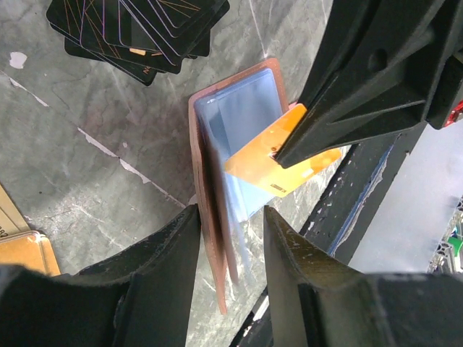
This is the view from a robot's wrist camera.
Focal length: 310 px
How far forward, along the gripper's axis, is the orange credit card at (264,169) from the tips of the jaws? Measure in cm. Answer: about 4.0cm
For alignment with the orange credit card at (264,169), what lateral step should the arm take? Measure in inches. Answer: 0.7in right
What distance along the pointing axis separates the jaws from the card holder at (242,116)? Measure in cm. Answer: about 8.8cm
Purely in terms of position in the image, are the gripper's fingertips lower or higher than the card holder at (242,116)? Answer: lower
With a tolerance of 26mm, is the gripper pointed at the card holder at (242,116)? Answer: yes
